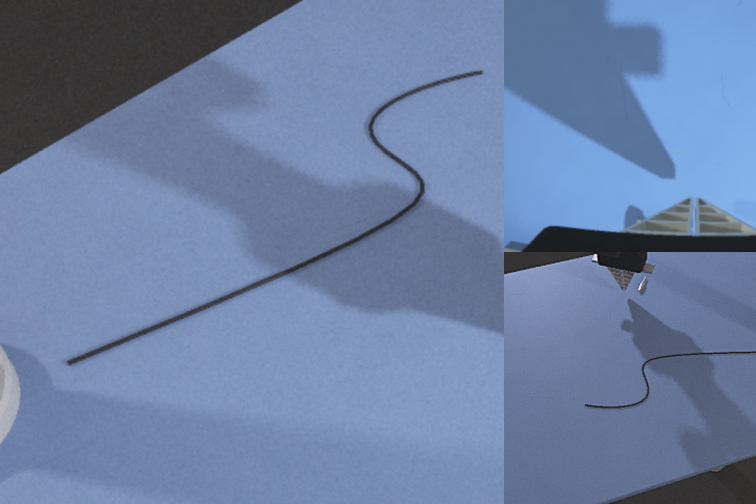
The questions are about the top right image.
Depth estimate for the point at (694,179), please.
About 16.8 cm
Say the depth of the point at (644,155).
About 17.2 cm
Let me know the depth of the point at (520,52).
About 18.2 cm
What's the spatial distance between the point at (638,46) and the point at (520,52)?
About 7.3 cm
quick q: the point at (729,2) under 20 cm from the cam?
Yep
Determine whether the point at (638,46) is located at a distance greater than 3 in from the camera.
Yep
